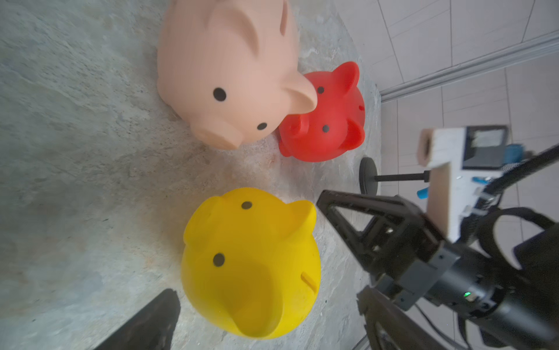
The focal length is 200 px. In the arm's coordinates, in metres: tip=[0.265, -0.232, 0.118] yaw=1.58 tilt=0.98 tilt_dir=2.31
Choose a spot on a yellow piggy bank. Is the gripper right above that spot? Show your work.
Yellow piggy bank: at (251, 272)
Going straight down, the gripper lands at: (256, 289)
Gap right in the image ≈ 0.000 m
Gap up in the image ≈ 0.006 m
Image right, in the arm's axes = (cos(yaw), sin(yaw)) = (cos(1.58), sin(1.58)) = (-0.009, 1.000)
Image up, in the arm's axes = (-sin(yaw), cos(yaw)) = (-1.000, -0.009)
Move = gap right × image right + gap up × image up = 0.000 × (-0.009, 1.000) + 0.006 × (-1.000, -0.009) = (-0.006, 0.000) m
Goal = tip + move = (0.265, -0.232) + (-0.006, 0.000) = (0.259, -0.232) m
Length of the move = √((-0.006)² + 0.000²) = 0.006 m
Lined up (within 0.02 m)? 0.006 < 0.02, so yes
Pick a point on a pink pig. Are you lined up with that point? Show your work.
Pink pig: at (231, 83)
Going straight down, the gripper lands at: (256, 289)
Gap right in the image ≈ -0.009 m
Gap up in the image ≈ 0.108 m
Image right, in the arm's axes = (cos(yaw), sin(yaw)) = (cos(1.58), sin(1.58)) = (-0.009, 1.000)
Image up, in the arm's axes = (-sin(yaw), cos(yaw)) = (-1.000, -0.009)
Move = gap right × image right + gap up × image up = -0.009 × (-0.009, 1.000) + 0.108 × (-1.000, -0.009) = (-0.108, -0.010) m
Goal = tip + move = (0.265, -0.232) + (-0.108, -0.010) = (0.157, -0.242) m
Length of the move = √((-0.108)² + (-0.010)²) = 0.108 m
Lined up (within 0.02 m)? 0.108 ≥ 0.02, so no
